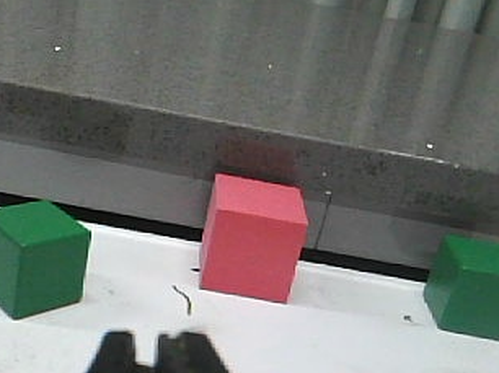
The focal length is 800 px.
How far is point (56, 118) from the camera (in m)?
0.565
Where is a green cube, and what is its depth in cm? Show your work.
Position in the image: (30, 261)
Endpoints: (32, 202), (32, 313)
Apparent size = 313 - 202 = 111 px
Real size ~ 6.7 cm
Distance from the camera = focal length * real size / apparent size = 800 * 6.7 / 111 = 48.3 cm
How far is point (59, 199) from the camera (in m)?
0.598
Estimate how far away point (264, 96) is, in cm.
63.4
